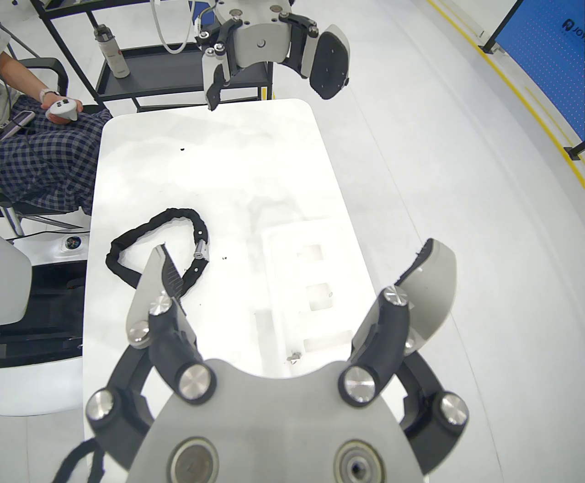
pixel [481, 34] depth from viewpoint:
203.5 cm
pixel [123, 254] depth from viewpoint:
45.9 cm
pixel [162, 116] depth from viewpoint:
60.1 cm
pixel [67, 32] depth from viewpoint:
166.1 cm
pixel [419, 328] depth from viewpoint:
8.0 cm
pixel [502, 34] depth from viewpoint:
183.1 cm
